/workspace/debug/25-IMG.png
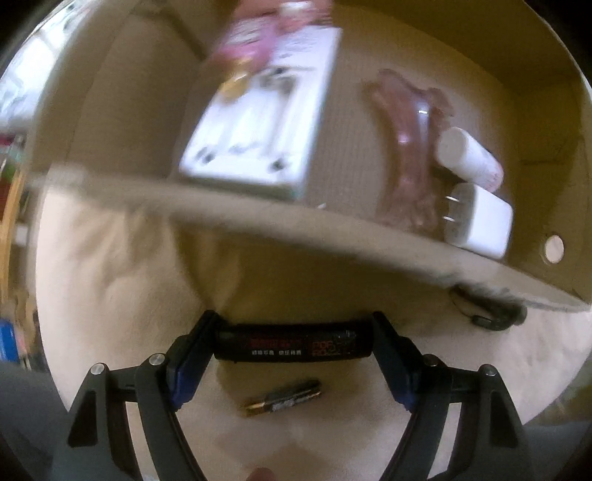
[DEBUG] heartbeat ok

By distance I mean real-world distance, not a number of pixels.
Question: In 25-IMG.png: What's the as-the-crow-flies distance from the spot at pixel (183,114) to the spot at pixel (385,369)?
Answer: Approximately 17.8 cm.

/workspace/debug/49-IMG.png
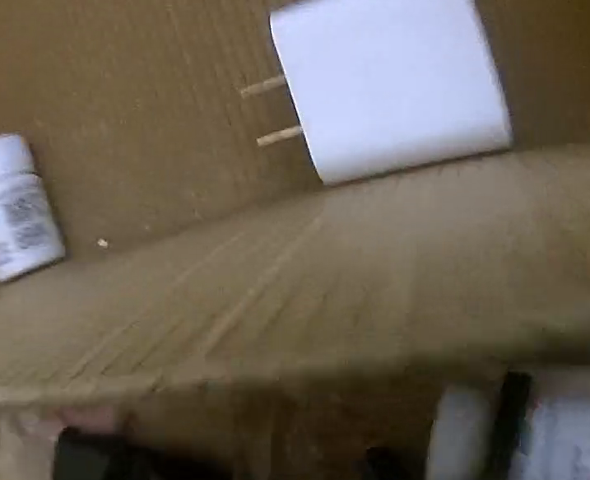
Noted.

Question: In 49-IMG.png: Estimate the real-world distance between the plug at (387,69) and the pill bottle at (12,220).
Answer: Approximately 12.3 cm.

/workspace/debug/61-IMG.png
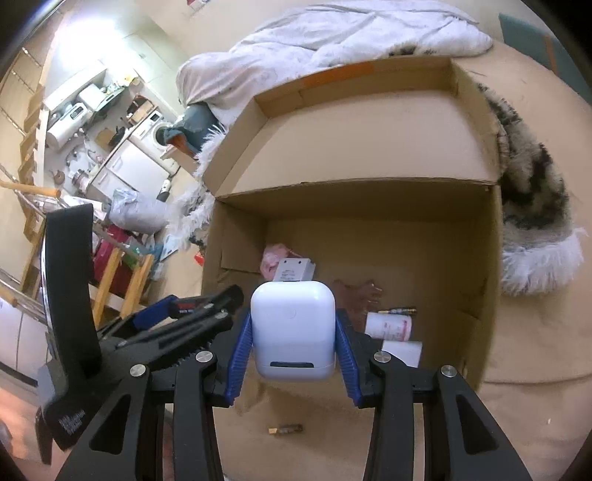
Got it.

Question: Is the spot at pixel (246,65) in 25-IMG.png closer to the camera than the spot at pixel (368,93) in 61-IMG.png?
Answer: Yes.

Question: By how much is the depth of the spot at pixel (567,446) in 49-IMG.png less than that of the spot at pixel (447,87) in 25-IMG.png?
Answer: 2.3 cm.

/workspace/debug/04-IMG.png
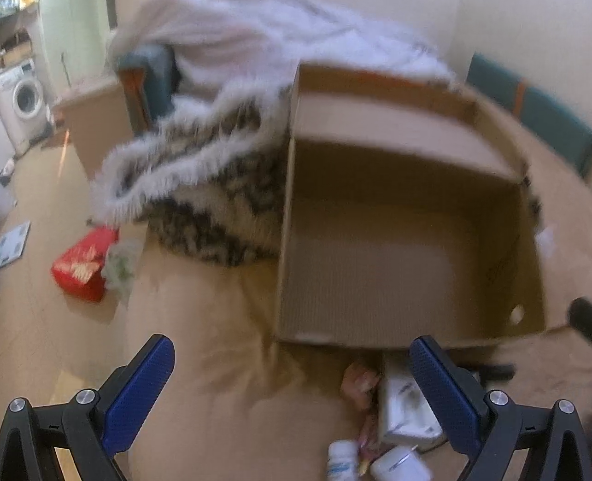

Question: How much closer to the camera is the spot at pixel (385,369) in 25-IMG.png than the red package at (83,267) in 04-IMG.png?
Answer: 64.9 cm.

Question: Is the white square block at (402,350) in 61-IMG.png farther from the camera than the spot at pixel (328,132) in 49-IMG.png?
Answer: Yes.

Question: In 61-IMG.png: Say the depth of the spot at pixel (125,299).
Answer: Approximately 124.8 cm.

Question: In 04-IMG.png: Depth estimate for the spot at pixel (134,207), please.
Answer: Approximately 31.2 cm.

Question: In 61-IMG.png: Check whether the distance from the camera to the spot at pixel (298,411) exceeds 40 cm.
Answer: No.

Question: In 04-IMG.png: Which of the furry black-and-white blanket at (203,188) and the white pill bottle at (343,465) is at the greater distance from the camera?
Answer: The furry black-and-white blanket.

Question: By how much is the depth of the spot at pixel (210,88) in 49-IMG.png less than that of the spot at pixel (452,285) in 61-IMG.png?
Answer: 6.5 cm.

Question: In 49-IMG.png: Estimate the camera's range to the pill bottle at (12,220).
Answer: Approximately 14.6 cm.

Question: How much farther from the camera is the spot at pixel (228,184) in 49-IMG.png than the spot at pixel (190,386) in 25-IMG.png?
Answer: 6.0 cm.

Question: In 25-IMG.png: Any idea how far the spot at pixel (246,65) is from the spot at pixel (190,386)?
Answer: Approximately 17.4 cm.

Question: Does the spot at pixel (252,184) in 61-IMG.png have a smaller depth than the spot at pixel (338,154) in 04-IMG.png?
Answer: Yes.

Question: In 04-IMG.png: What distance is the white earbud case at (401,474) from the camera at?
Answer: Approximately 16.8 cm.

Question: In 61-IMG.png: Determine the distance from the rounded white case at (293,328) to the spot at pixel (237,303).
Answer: Approximately 8.2 cm.

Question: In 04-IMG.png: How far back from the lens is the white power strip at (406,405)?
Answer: Approximately 18.8 cm.

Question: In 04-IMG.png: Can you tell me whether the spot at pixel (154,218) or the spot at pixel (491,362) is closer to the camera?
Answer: The spot at pixel (491,362).

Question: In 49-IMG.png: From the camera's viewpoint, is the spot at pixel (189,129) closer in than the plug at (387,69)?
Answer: No.

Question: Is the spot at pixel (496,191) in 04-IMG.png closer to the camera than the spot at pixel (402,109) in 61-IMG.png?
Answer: No.

